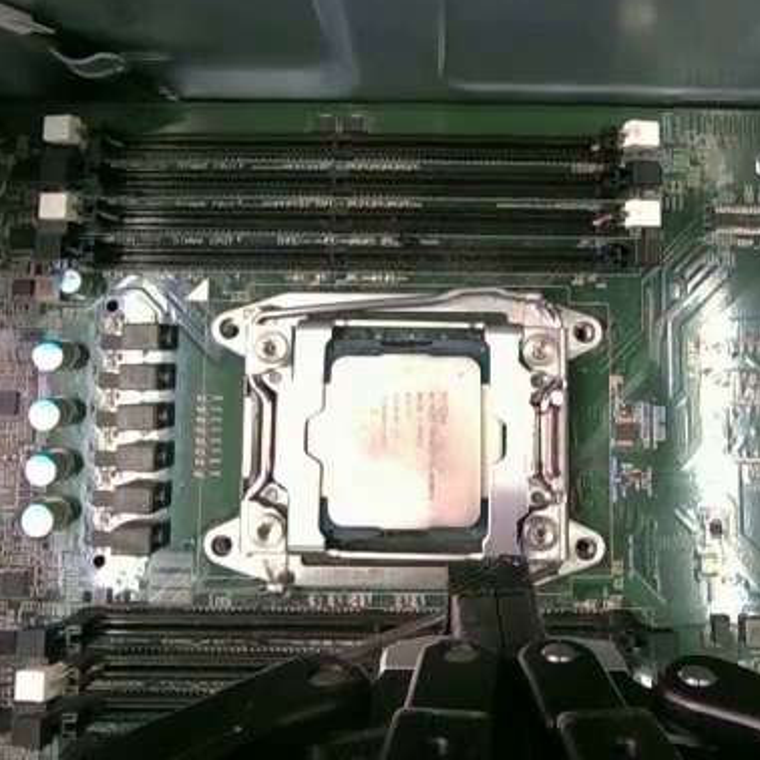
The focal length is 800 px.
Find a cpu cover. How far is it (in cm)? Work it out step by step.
Position in the image: (533, 439)
Opposite edges: (403, 297), (405, 566)
Size in pixels = √((405 - 403)² + (566 - 297)²) = 269 px
Actual size ≈ 6.8 cm
Distance from the camera = focal length × actual size / size in pixels = 800 × 6.8 / 269 = 20.2 cm
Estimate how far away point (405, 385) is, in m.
0.202
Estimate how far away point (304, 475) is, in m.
0.201
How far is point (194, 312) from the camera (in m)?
0.212
